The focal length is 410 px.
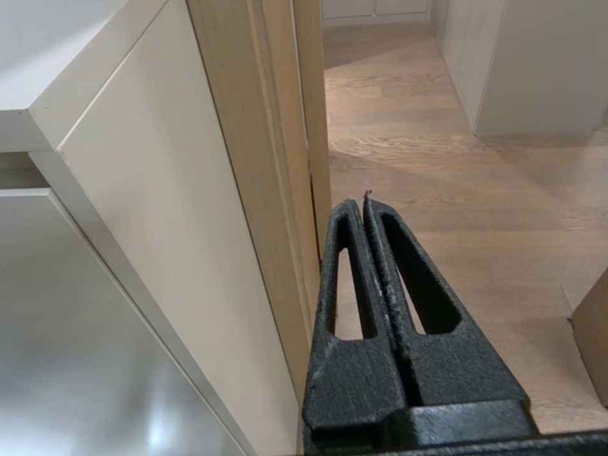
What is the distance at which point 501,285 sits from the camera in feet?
3.27

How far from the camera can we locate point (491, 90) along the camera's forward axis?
1.26 metres

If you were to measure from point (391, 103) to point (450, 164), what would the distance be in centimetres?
40.1

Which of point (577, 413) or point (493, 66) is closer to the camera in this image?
point (577, 413)

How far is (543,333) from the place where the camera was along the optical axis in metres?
0.91

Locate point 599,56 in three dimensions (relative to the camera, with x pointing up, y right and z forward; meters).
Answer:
(0.491, 0.846, 1.150)

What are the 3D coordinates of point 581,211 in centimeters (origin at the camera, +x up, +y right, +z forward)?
(4.8, 78.8, 114.4)

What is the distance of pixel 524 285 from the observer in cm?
99.5

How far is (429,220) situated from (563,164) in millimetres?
516

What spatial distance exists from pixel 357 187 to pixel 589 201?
0.67 m

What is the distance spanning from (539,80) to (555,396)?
0.91 metres

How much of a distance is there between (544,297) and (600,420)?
279mm

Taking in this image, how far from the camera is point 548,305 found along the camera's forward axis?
0.95 m

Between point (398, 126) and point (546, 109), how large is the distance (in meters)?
0.47

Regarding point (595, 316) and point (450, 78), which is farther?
point (450, 78)

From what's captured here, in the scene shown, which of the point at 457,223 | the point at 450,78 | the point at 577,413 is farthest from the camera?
the point at 450,78

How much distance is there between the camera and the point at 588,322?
0.82 metres

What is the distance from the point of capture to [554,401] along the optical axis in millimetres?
808

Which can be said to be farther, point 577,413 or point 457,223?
point 457,223

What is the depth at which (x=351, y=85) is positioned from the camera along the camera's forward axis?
1670 mm

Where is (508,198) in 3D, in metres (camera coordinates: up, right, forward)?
(0.087, 0.604, 1.192)

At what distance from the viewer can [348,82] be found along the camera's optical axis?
168.7 cm

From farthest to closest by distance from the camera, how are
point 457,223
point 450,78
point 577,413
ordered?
point 450,78, point 457,223, point 577,413
